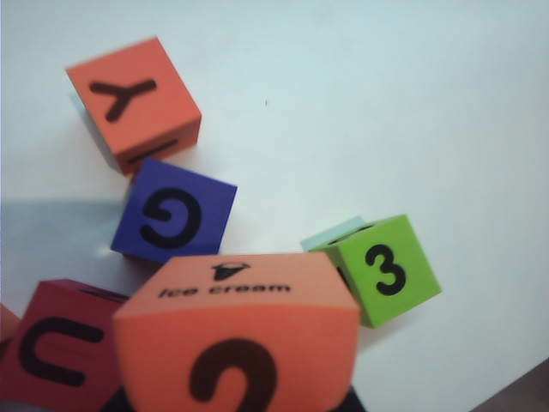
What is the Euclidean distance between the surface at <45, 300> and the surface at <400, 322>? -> 21.8 cm.
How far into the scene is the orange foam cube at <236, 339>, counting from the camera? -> 7.6 cm.
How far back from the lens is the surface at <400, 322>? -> 27.5 cm.
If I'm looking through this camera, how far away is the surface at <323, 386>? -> 7.9 cm.
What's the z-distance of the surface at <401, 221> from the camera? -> 23.3 cm.
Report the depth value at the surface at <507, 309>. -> 30.0 cm.
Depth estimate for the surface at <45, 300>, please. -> 17.7 cm.
